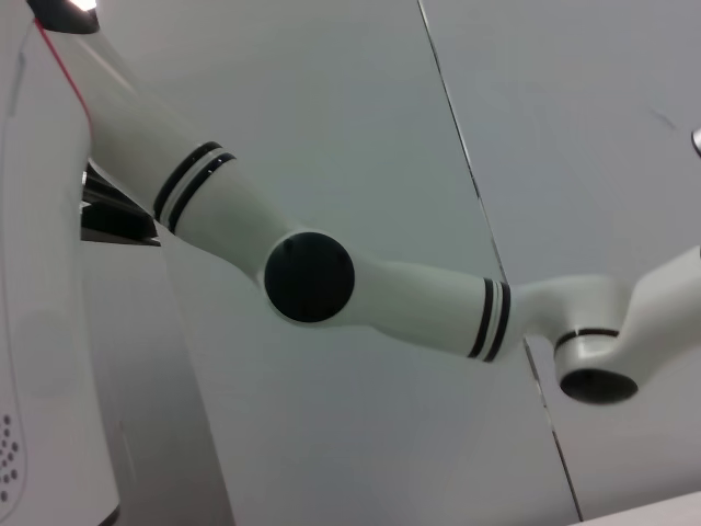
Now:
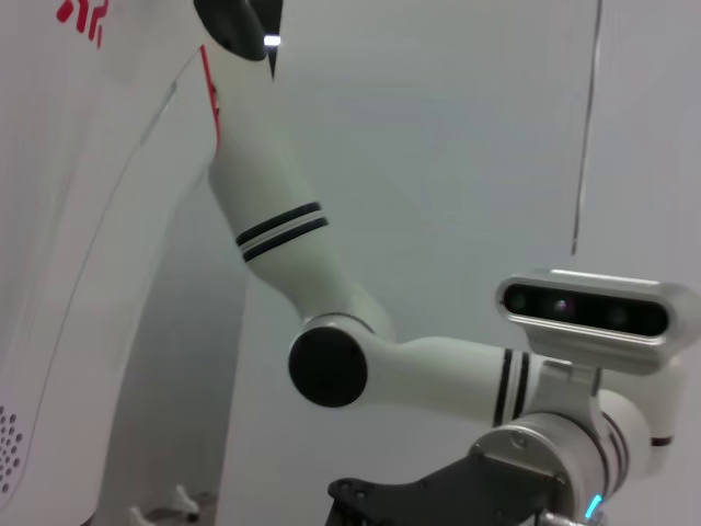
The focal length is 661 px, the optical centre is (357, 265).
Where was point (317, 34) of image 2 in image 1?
[145, 49]
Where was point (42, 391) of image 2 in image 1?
[11, 369]
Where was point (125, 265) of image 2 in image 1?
[45, 241]
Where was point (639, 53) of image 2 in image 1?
out of view
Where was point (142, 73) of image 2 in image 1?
out of view
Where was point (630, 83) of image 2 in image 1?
out of view
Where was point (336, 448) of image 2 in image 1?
[331, 426]
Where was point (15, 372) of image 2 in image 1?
out of view
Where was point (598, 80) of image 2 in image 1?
out of view
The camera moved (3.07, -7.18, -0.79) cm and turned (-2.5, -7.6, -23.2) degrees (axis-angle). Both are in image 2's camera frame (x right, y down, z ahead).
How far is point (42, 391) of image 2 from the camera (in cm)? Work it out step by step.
Match in image 1: (11, 369)
Lens distortion: small
Without the rotation = (11, 369) rotated by (2.5, 7.6, 23.2) degrees = (108, 216)
Parallax in y = 216 - 391 = -175 px
Pixels from centre = 216 - 265 = -49 px
Depth = (focal length * move down - pixels from centre * move ahead) / parallax = (661 * (-7.18) - (-49) * (-0.79)) / (-175) = (-4745.98 - 38.71) / (-175) = -4784.69 / (-175) = 27.3 cm
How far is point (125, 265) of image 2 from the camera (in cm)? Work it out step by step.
Match in image 1: (45, 241)
Lens distortion: small
Without the rotation = (45, 241) rotated by (2.5, 7.6, 23.2) degrees = (181, 116)
Parallax in y = 116 - 265 = -149 px
Pixels from centre = 116 - 265 = -149 px
Depth = (focal length * move down - pixels from centre * move ahead) / parallax = (661 * (-7.18) - (-149) * (-0.79)) / (-149) = (-4745.98 - 117.71) / (-149) = -4863.69 / (-149) = 32.6 cm
